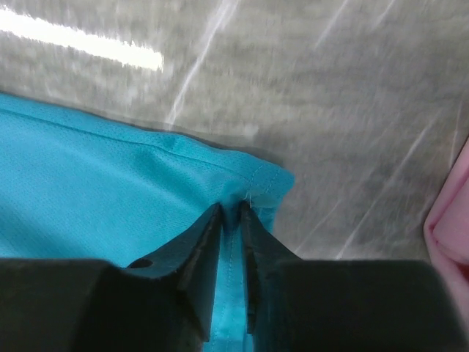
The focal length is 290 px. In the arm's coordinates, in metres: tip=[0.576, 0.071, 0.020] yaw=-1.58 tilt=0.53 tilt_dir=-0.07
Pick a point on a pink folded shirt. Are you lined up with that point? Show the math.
Pink folded shirt: pixel (451, 221)
Spot straight below the gripper: (230, 210)
Gap right in the image ≈ 0.109 m
Gap up in the image ≈ -0.001 m
Image right, in the arm's axes = (cos(yaw), sin(yaw)) = (cos(-1.58), sin(-1.58)) = (-0.009, -1.000)
Image up, in the arm's axes = (-sin(yaw), cos(yaw)) = (1.000, -0.009)
Move = gap right × image right + gap up × image up = 0.109 × (-0.009, -1.000) + (-0.001) × (1.000, -0.009) = (-0.002, -0.109) m
Target = tip + move = (0.576, 0.071) + (-0.002, -0.109) = (0.574, -0.038) m
Length of the move = √((-0.002)² + (-0.109)²) = 0.109 m
Lined up (within 0.02 m)? 0.109 ≥ 0.02, so no
